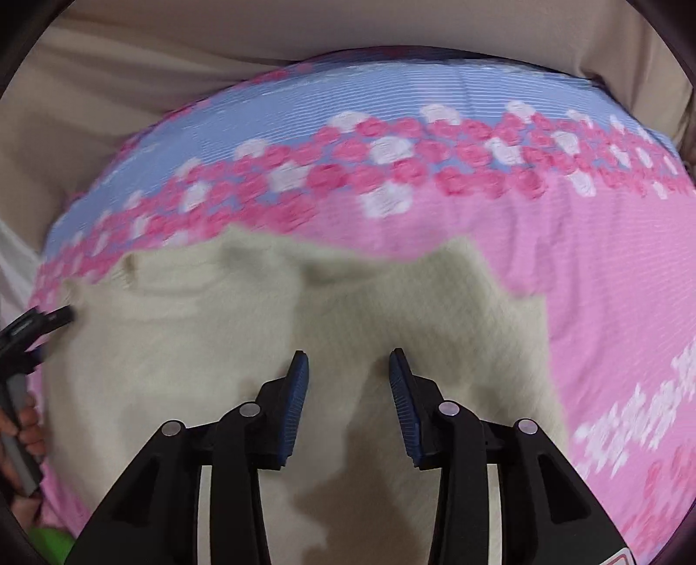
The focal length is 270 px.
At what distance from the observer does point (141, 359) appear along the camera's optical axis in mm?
163

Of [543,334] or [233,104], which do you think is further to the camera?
[233,104]

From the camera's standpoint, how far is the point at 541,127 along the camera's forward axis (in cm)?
16.1

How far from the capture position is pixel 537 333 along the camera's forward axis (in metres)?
0.114

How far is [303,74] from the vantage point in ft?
0.814

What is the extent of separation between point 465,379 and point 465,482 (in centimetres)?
7.2

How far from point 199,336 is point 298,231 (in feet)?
0.321

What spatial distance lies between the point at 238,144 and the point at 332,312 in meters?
0.203

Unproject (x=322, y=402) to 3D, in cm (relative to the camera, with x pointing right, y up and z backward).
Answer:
(-1.4, -5.5, -12.5)

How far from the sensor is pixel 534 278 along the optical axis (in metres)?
0.131

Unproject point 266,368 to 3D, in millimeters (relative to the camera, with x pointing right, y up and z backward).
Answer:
(-47, -43, -140)

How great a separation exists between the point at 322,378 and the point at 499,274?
112mm

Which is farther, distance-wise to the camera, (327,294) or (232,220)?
(232,220)

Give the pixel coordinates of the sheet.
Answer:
(609,283)

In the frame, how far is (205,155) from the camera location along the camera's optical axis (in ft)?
0.741

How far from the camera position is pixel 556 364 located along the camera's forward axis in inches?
4.41

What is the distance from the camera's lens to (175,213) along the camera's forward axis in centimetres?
20.7
